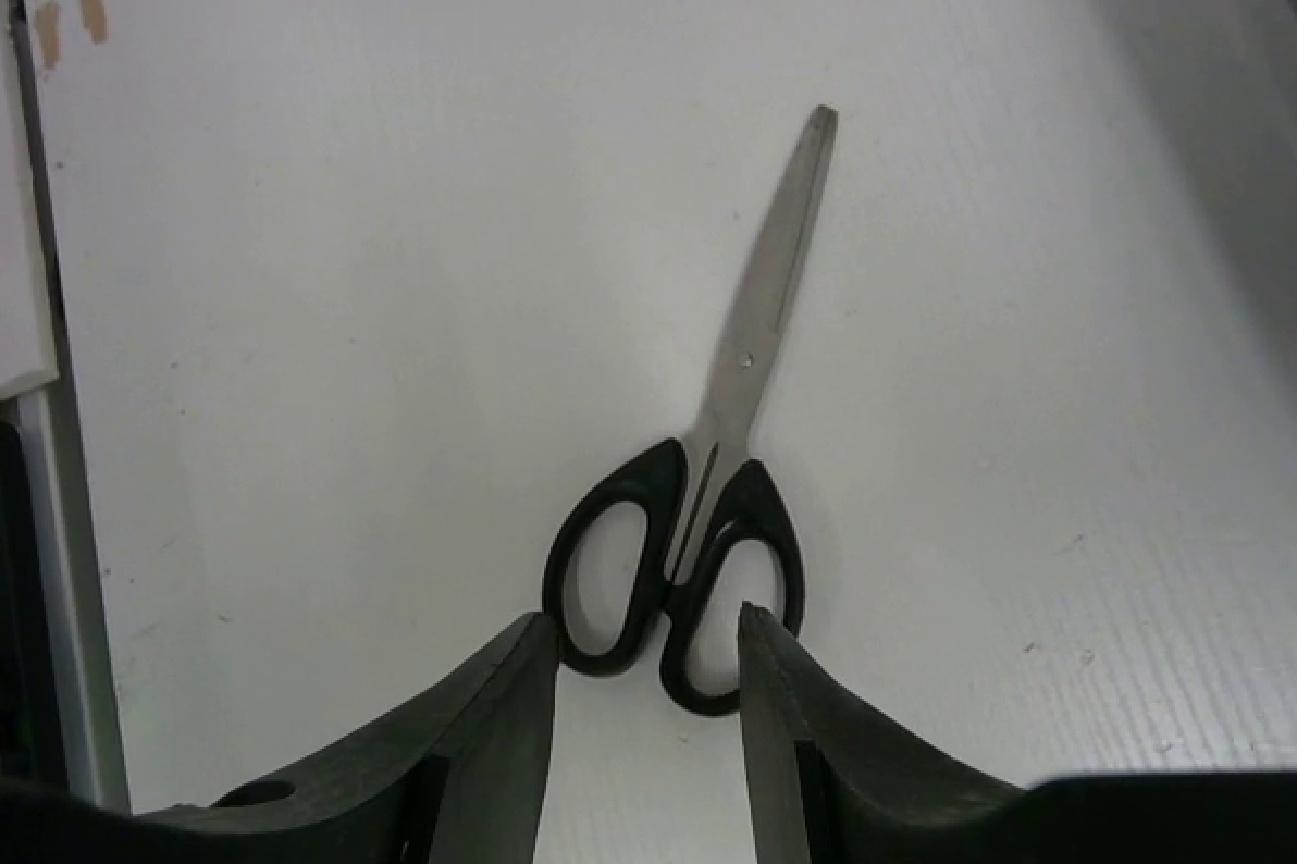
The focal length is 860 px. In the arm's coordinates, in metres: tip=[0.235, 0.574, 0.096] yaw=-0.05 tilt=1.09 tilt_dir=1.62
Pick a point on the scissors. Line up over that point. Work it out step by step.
Scissors: at (738, 505)
Going straight down, the gripper lands at: (706, 646)
Error right in the image ≈ 0.009 m
Error up in the image ≈ 0.033 m
Image right, in the arm's axes = (cos(yaw), sin(yaw)) = (cos(-0.05), sin(-0.05)) = (0.999, -0.050)
Image up, in the arm's axes = (-sin(yaw), cos(yaw)) = (0.050, 0.999)
Move = error right · image right + error up · image up = 0.009 · (0.999, -0.050) + 0.033 · (0.050, 0.999) = (0.011, 0.033) m
Goal = tip + move = (0.235, 0.574) + (0.011, 0.033) = (0.246, 0.607) m
Length of the move = √(0.011² + 0.033²) = 0.035 m
Lined up before the move (within 0.02 m)? 0.035 ≥ 0.02, so no
